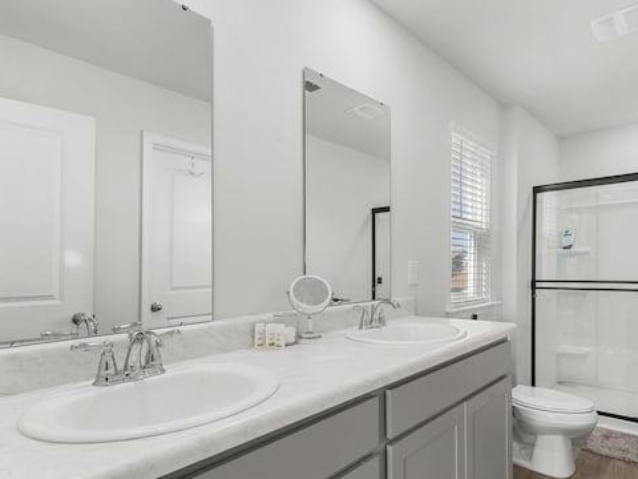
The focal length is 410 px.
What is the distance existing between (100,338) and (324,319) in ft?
2.71

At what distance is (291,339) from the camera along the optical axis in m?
1.43

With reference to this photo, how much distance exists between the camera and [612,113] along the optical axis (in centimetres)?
330

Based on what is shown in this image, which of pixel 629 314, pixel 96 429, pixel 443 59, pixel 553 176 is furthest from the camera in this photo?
pixel 553 176

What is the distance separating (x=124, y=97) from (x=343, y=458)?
3.75 feet

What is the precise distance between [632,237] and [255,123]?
3196 millimetres

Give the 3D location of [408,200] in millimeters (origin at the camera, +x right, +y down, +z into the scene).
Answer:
(490, -210, 2173)

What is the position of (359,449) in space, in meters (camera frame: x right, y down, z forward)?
(0.10, 0.52, 1.00)

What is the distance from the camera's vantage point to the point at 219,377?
3.55ft

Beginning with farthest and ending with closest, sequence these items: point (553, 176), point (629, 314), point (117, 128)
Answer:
1. point (553, 176)
2. point (629, 314)
3. point (117, 128)

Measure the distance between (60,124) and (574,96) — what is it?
10.9 ft

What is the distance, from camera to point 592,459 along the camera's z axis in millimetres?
2329

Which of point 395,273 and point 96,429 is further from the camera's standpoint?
point 395,273

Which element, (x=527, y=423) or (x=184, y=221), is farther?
(x=527, y=423)

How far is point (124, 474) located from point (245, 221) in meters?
0.97

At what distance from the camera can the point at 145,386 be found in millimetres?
1013

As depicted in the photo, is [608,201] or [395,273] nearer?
[395,273]

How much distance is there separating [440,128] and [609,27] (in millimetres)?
1001

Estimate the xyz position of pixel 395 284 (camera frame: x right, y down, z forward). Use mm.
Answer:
(397, 230, 2055)

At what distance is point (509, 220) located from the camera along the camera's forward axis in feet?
10.1

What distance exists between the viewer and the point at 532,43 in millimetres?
2316

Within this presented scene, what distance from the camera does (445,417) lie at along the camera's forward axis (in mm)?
1312

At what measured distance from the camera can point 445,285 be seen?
95.8 inches
